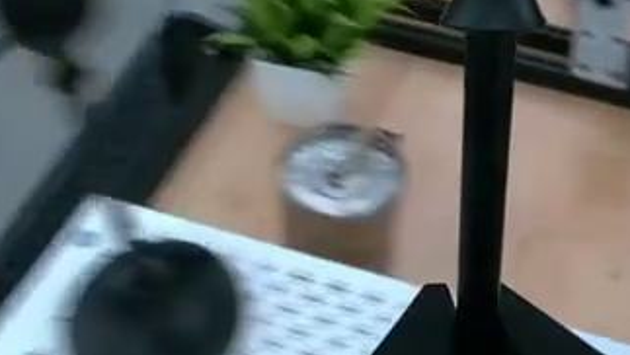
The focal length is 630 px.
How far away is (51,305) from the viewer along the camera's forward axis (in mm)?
263

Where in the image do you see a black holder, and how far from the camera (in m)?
(480,131), 0.080 m

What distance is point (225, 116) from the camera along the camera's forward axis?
0.534 metres

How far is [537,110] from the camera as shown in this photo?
1.789 feet

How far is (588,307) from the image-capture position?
0.412 metres

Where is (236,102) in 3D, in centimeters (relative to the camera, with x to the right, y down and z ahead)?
(-6.3, -6.2, 54.4)

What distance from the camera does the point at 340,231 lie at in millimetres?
372

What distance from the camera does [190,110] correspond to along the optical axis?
0.521 meters

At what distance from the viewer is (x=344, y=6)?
44.2 cm

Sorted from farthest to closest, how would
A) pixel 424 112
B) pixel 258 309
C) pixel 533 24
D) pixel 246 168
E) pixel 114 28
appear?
1. pixel 114 28
2. pixel 424 112
3. pixel 246 168
4. pixel 258 309
5. pixel 533 24

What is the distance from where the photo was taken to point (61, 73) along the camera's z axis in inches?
6.25

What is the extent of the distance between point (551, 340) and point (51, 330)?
225 mm

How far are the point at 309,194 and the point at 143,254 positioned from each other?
0.129 meters

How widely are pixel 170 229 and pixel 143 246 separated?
0.071 ft

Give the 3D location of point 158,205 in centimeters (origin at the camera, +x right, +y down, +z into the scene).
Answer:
(-11.0, 2.1, 47.2)

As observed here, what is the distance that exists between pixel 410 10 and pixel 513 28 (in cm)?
56.2

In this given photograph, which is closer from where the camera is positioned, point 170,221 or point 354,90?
point 170,221

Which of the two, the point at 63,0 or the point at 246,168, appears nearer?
the point at 63,0
